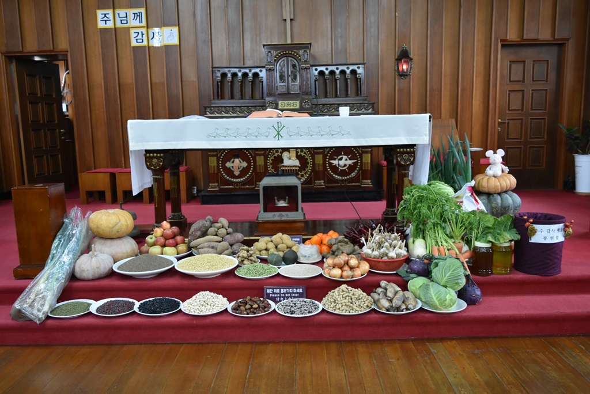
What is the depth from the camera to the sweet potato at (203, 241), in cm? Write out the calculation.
Edges: (189, 244), (222, 237)
Real size across the line of sight ≈ 23.8 cm
Size in the image = sqrt((222 - 189)^2 + (244 - 237)^2) = 34 px
Focal length ≈ 440 px
Depth = focal length * real size / size in the image = 440 * 23.8 / 34 = 308.0 cm
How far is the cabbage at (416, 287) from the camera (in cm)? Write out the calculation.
Edges: (429, 279), (415, 297)
Real size across the line of sight ≈ 12.4 cm
Size in the image = sqrt((429 - 415)^2 + (297 - 279)^2) = 23 px
Depth = focal length * real size / size in the image = 440 * 12.4 / 23 = 237.2 cm
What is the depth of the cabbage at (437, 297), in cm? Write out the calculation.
Edges: (418, 289), (456, 303)
Real size across the line of sight ≈ 22.2 cm
Size in the image = sqrt((456 - 418)^2 + (303 - 289)^2) = 40 px
Depth = focal length * real size / size in the image = 440 * 22.2 / 40 = 244.2 cm
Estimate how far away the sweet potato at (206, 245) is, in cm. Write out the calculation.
Edges: (198, 245), (218, 245)
Real size across the line of sight ≈ 13.6 cm
Size in the image = 218 - 198 = 20 px
Depth = focal length * real size / size in the image = 440 * 13.6 / 20 = 299.2 cm
